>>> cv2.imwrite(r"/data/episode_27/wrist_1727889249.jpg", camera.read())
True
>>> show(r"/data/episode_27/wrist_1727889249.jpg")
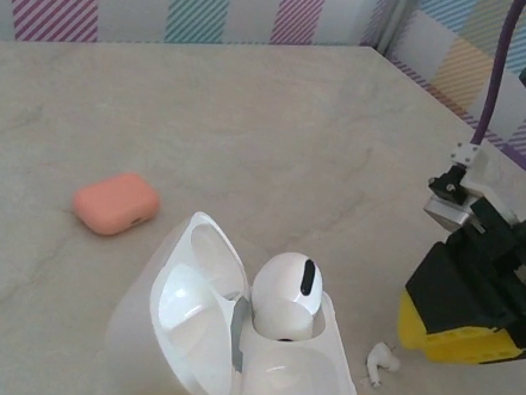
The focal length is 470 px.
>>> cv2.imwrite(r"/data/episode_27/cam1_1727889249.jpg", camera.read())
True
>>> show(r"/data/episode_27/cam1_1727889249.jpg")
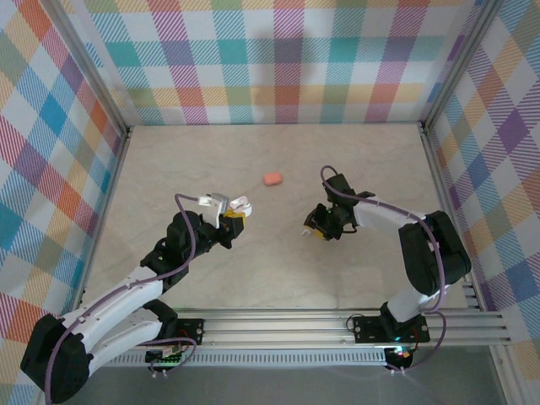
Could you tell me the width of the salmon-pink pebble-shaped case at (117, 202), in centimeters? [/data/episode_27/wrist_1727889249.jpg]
approximately 5.9 centimetres

